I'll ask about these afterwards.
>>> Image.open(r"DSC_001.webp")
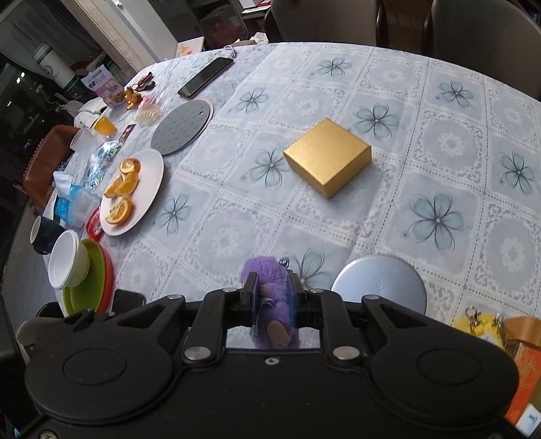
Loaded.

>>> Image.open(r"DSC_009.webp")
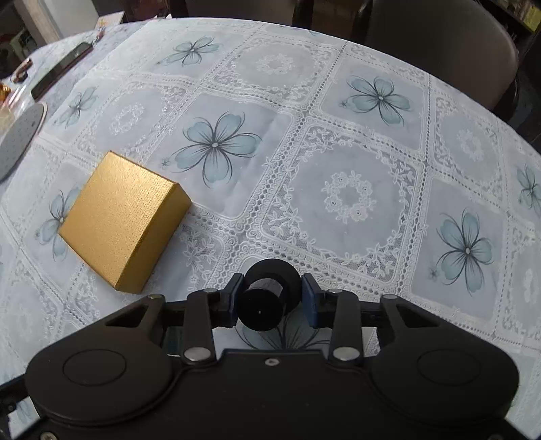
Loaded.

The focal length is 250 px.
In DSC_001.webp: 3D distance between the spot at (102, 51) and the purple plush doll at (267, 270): 357.6 centimeters
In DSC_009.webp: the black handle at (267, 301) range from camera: 11.1 centimeters
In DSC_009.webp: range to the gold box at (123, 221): 15.9 centimeters
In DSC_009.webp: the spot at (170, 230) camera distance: 18.5 centimeters
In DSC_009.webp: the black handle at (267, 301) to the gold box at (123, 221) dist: 12.0 centimeters
